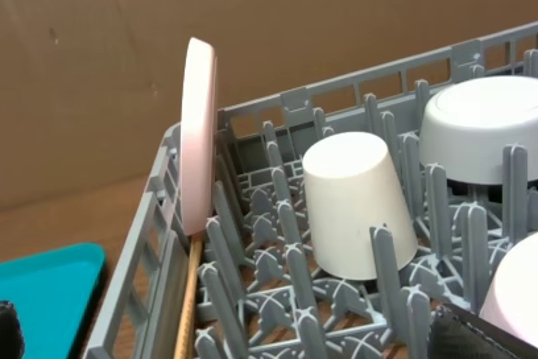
<question>how far ahead of the gripper tips is the thin wooden stick at <187, 316> along its axis
I need it in cm.</question>
<answer>16.8 cm</answer>
<question>what's the side-to-side gap from the fingers to the thin wooden stick at <187, 316>
I need it in cm.</question>
<answer>left by 2.7 cm</answer>
